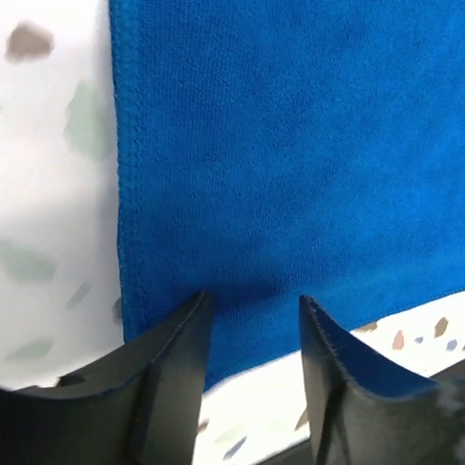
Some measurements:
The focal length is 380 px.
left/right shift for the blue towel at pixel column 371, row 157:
5cm right
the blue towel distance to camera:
16cm
